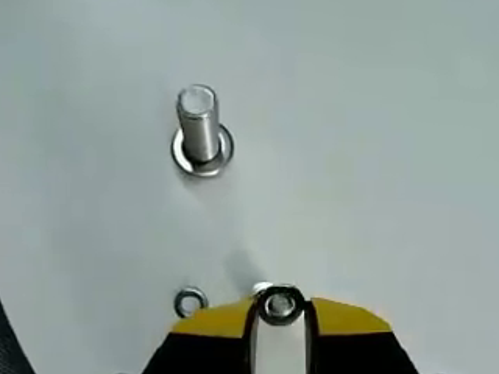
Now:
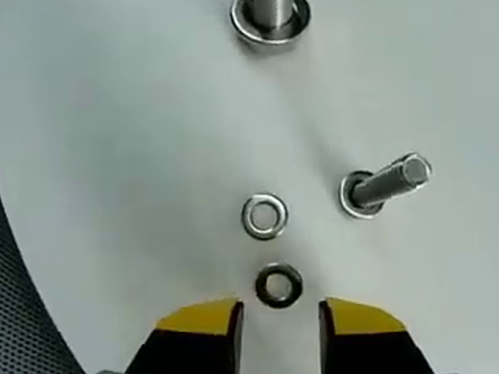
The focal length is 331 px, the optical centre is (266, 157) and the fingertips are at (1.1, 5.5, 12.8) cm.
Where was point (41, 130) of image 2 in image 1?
[18, 210]
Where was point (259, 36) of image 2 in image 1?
[191, 168]
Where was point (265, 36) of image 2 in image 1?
[196, 169]
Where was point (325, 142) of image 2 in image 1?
[243, 252]
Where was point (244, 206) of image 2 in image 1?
[174, 295]
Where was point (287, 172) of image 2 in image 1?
[209, 273]
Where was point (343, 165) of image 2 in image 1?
[256, 273]
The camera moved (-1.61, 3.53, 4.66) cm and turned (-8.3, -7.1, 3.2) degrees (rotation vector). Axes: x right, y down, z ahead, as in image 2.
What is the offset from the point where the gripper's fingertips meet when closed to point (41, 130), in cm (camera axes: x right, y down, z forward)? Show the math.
Same point in image 1: (18, 210)
Lens distortion: too large to triangulate
Depth ~ 15.0 cm
Right of the camera ~ -12.3 cm
Down from the camera ~ -1.5 cm
Offset = (right, down, depth) - fingertips = (-12.3, -1.5, 15.0) - (1.1, 5.5, 12.8) = (-13.4, -7.0, 2.2) cm
Between the fingers? no
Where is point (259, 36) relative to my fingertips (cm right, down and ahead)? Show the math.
Same point in image 1: (191, 168)
Lens distortion: too large to triangulate
Depth ~ 14.3 cm
Right of the camera ~ -0.3 cm
Down from the camera ~ -5.5 cm
Offset = (right, down, depth) - fingertips = (-0.3, -5.5, 14.3) - (1.1, 5.5, 12.8) = (-1.4, -11.0, 1.5) cm
Between the fingers? no
